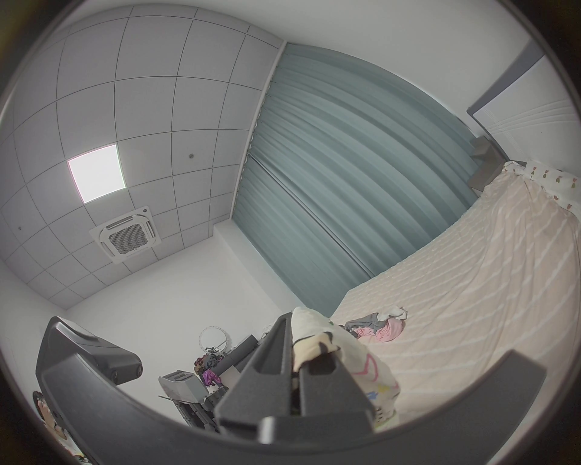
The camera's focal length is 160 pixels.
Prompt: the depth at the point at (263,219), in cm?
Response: 269.8 cm.

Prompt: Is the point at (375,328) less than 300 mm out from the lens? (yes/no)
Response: No.

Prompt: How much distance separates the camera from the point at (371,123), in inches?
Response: 45.4 in.

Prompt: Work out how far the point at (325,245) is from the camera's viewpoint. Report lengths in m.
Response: 2.006 m.

